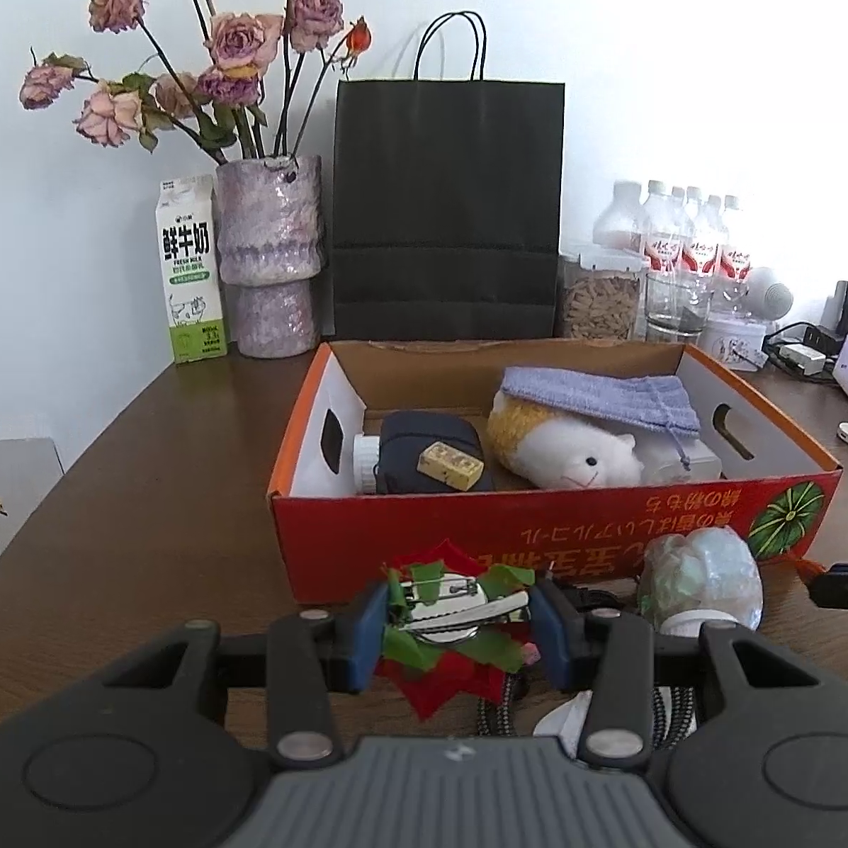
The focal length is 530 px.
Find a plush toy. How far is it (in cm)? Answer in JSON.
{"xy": [555, 449], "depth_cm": 33.1}
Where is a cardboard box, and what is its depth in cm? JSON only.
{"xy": [776, 487], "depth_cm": 25.9}
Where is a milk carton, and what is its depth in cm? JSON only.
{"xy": [185, 212], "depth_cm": 51.6}
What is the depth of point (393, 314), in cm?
58.7
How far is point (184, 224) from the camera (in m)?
0.522
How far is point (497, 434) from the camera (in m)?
0.364
